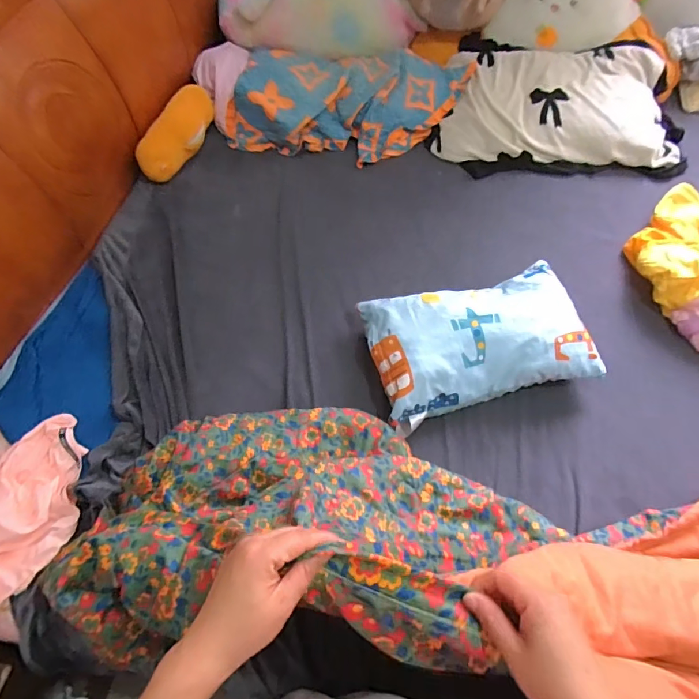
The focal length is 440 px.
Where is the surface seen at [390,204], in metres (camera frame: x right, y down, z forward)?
(0.103, -0.367, 1.103)

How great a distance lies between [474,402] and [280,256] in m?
0.542

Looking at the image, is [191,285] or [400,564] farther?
[191,285]

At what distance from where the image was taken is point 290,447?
2.421 feet

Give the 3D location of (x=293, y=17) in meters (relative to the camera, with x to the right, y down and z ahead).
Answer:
(-0.162, -0.956, 1.256)

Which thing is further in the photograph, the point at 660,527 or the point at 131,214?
the point at 131,214

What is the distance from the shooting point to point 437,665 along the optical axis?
392 mm

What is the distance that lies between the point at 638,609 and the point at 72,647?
2.772 ft

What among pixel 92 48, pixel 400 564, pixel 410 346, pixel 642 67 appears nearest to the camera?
pixel 400 564

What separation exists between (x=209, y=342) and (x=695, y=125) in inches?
56.29

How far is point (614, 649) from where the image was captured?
529 millimetres

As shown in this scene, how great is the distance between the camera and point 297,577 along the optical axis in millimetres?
332

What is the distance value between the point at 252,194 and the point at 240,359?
479 millimetres

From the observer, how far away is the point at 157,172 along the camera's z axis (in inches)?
42.85

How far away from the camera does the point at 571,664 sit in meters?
0.301

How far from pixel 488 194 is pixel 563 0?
60.5cm

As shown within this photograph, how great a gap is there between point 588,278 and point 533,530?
57.8 centimetres

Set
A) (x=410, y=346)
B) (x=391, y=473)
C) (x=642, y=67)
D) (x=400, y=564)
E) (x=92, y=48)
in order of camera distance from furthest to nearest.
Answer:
(x=642, y=67)
(x=92, y=48)
(x=410, y=346)
(x=391, y=473)
(x=400, y=564)

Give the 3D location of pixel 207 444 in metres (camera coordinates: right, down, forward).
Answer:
(-0.231, 0.156, 0.711)

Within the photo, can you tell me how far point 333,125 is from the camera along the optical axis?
119.2 centimetres

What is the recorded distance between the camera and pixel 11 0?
0.799 meters

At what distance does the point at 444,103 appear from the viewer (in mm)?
1188
